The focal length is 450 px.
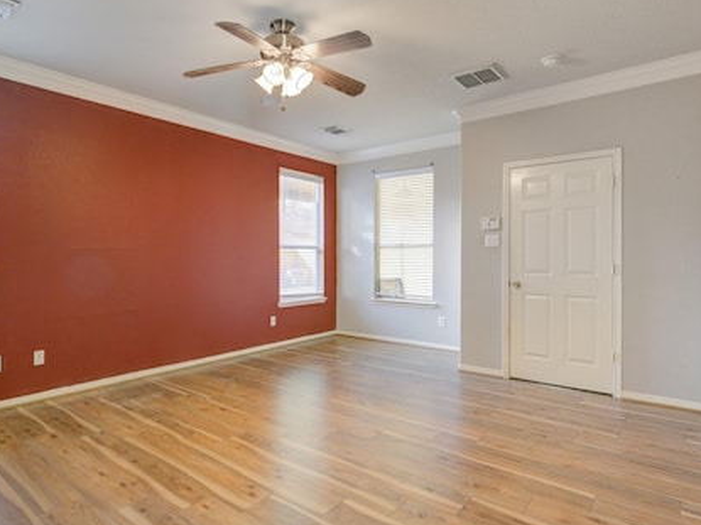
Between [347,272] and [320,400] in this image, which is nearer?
[320,400]

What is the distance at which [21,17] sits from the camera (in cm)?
265

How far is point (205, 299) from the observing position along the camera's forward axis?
4854mm

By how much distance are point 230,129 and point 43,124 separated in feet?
6.43

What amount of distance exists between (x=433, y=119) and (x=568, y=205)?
66.7 inches

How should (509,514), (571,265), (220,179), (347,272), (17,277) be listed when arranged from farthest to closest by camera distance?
(347,272) > (220,179) > (571,265) > (17,277) > (509,514)

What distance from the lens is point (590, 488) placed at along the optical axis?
2.44m

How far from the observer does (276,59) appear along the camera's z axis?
2740 millimetres

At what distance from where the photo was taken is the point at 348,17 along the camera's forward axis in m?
2.79

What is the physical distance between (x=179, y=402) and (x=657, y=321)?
3.90 m

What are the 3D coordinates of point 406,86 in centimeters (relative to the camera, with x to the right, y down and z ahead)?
(47, -156, 401)

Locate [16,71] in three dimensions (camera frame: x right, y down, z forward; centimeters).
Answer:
(-264, -150, 329)

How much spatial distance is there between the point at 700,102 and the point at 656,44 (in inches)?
25.7

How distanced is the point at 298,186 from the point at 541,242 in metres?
3.21

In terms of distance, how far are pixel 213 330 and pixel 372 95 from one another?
3.00 m

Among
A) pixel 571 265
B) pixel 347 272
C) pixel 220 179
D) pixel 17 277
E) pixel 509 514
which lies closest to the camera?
pixel 509 514

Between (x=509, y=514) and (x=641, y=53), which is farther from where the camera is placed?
(x=641, y=53)

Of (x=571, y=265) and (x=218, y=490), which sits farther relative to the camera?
(x=571, y=265)

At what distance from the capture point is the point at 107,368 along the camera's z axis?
13.0 feet

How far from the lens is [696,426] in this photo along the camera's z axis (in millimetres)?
3370

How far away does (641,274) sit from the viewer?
12.8 feet

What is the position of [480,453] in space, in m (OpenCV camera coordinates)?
(0.77, 1.15, 2.81)

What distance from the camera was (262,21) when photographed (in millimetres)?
2765
